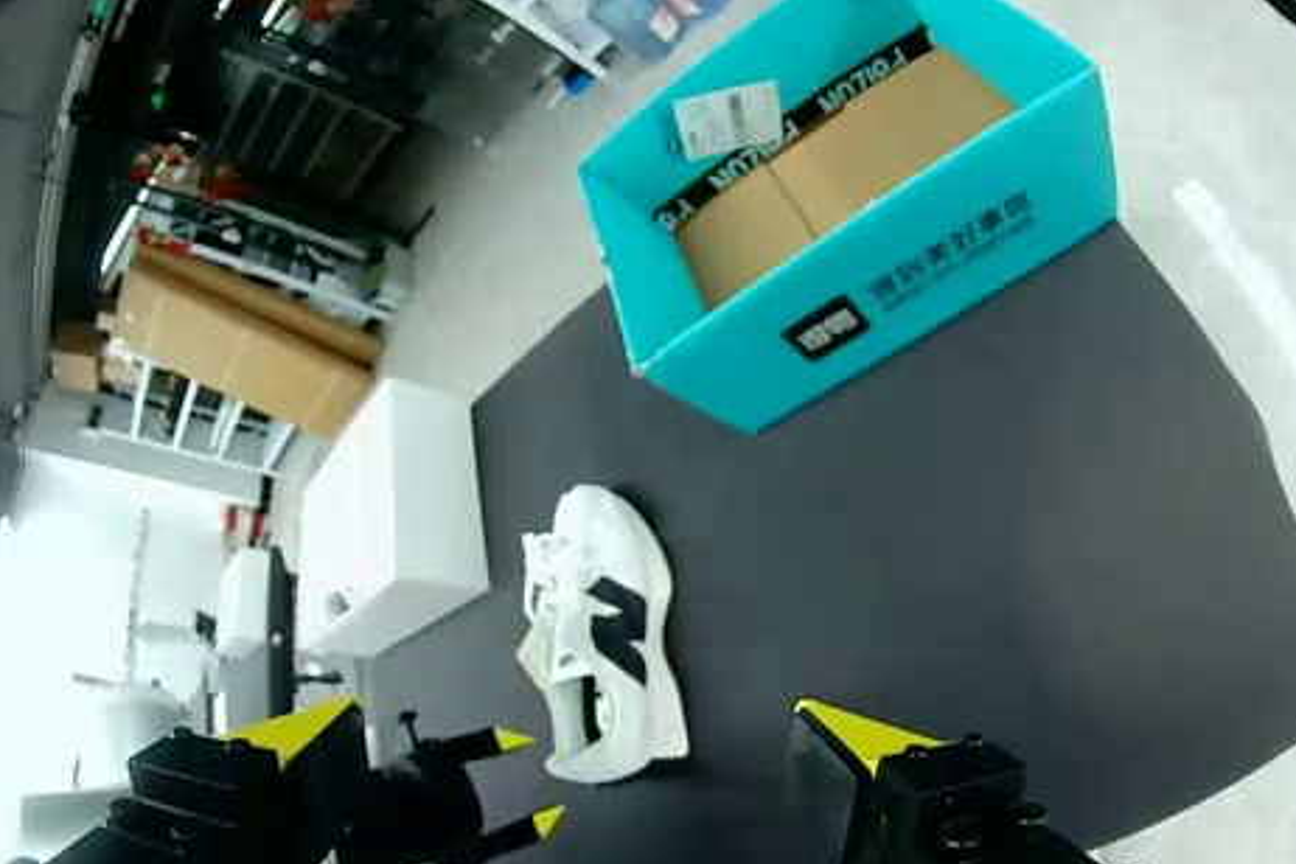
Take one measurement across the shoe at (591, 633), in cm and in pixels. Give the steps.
Physical size ≈ 12.7 cm
Opposite edges: (524, 640), (664, 627)
Size in the image = sqrt((664 - 524)^2 + (640 - 627)^2) = 141 px
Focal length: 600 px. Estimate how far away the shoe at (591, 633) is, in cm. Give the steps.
Depth = focal length * physical size / size in the image = 600 * 12.7 / 141 = 54.0 cm
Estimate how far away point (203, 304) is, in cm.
281.9
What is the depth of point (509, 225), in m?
2.647
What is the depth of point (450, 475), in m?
0.804
